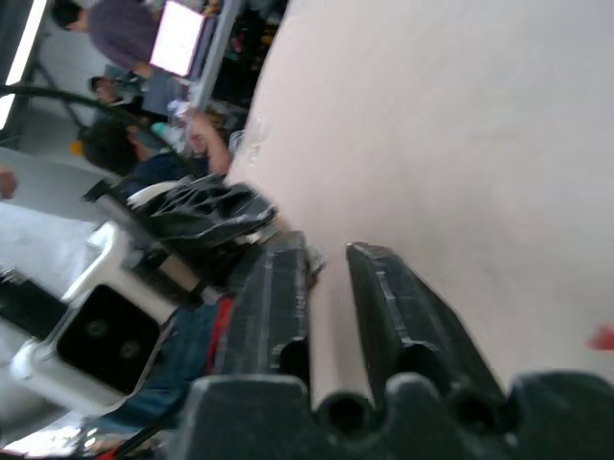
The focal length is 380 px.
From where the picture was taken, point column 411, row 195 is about 21.8cm away.
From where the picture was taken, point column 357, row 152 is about 28.6cm away.
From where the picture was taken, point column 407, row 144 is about 23.3cm away.
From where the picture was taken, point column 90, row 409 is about 15.8cm away.
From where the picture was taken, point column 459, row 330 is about 6.9cm away.
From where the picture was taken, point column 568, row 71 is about 15.1cm away.
